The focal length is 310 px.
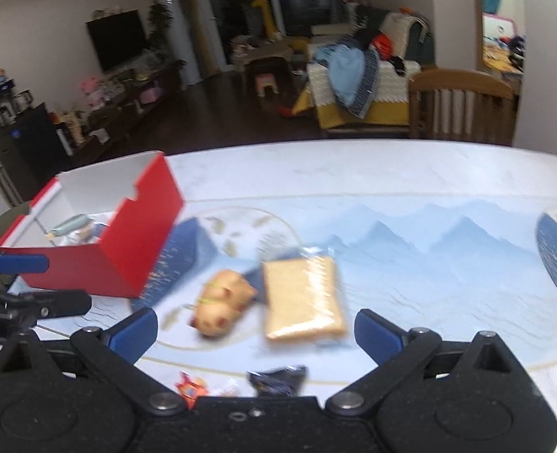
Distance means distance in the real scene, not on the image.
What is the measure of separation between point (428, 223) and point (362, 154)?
0.208m

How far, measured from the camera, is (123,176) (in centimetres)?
49.2

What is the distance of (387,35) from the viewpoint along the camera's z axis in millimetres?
1781

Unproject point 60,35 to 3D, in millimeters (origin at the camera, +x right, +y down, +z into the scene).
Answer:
(-2113, -1948, 2049)

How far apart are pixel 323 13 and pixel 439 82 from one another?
405.3cm

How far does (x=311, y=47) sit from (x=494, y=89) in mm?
1916

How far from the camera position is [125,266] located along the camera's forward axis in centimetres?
35.1

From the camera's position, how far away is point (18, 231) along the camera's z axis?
40.3 centimetres

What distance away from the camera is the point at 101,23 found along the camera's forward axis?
256.5 centimetres

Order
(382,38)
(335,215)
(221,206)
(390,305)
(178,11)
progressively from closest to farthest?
1. (390,305)
2. (335,215)
3. (221,206)
4. (382,38)
5. (178,11)

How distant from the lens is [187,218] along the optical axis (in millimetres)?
488

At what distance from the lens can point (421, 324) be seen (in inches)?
11.26

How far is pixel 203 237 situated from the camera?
446mm

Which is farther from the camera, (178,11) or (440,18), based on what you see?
(178,11)

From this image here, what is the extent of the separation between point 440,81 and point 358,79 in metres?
0.800

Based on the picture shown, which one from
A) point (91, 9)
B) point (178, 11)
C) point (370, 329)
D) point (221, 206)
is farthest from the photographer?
point (178, 11)

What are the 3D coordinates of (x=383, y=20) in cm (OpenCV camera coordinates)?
(89.8, -171.5, 204.9)

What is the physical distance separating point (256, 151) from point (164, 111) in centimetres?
345.7

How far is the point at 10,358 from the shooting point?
55mm

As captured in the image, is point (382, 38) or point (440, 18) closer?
point (440, 18)

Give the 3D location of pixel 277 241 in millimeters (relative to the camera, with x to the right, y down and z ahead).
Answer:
(-1, 20, 414)

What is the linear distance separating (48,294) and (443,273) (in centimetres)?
38.6

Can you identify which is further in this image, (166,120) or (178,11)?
(178,11)
